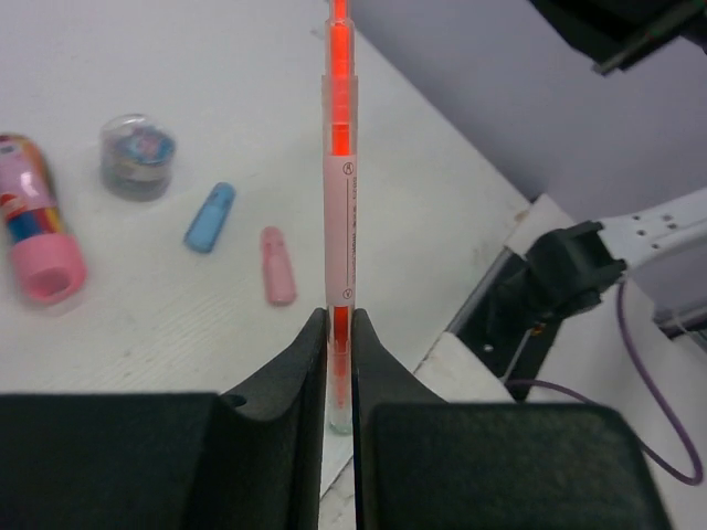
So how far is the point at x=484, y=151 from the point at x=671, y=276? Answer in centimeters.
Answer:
I'd say 36.8 cm.
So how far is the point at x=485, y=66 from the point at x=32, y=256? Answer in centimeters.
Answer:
I'd say 67.1 cm.
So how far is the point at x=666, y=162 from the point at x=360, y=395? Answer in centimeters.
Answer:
I'd say 72.5 cm.
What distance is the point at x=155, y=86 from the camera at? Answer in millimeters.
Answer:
Roughly 473 mm.
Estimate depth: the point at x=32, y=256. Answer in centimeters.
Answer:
It's roughly 29.6 cm from the lens.
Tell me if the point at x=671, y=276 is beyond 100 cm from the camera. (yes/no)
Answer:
no
